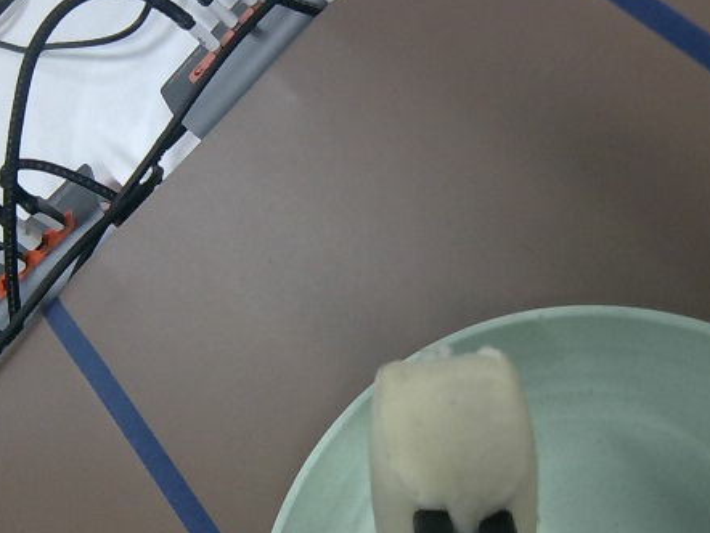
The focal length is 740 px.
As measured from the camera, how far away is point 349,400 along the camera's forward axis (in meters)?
0.259

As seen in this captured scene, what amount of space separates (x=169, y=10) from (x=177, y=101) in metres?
0.043

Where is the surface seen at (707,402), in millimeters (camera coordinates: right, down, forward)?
(101, 39, 205)

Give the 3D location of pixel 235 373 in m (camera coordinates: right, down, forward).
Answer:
(-0.044, 0.040, 0.279)

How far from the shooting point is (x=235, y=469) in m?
0.269

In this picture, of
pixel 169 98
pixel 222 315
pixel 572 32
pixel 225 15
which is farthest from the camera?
pixel 169 98

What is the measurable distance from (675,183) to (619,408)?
0.248ft

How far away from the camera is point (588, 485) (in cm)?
21.8

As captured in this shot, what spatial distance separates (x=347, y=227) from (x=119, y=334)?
0.104 m

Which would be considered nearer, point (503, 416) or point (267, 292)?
point (503, 416)

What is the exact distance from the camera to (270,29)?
1.118 ft

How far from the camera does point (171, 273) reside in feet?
0.989

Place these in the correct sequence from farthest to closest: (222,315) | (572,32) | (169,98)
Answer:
(169,98) → (222,315) → (572,32)

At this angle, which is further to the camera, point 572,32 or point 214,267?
point 214,267

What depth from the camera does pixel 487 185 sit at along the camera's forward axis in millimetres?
259

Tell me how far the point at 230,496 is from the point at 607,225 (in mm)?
162

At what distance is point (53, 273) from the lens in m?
0.314

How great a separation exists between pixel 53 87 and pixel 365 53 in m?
0.239

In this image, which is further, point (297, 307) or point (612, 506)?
point (297, 307)

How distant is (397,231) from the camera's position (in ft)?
0.880

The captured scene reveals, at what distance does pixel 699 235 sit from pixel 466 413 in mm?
111

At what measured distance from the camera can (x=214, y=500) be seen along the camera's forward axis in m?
0.269

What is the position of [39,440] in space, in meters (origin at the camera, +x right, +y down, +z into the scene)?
(-0.126, 0.070, 0.305)
